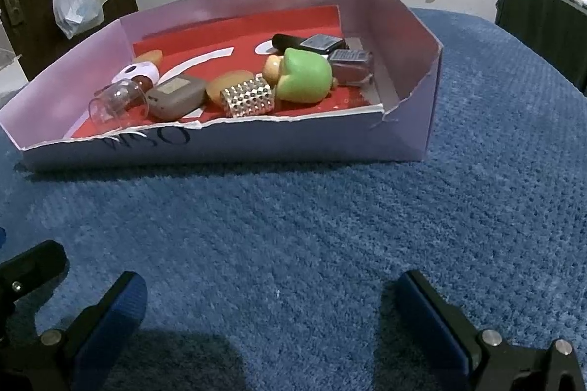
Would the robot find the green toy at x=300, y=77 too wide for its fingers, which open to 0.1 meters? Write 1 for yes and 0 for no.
0
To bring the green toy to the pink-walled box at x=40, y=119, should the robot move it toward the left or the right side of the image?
Left
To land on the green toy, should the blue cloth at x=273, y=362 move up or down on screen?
Up
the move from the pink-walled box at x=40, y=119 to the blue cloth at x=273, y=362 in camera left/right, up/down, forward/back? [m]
0.217 meters to the right, then 0.129 meters down, then 0.121 meters back
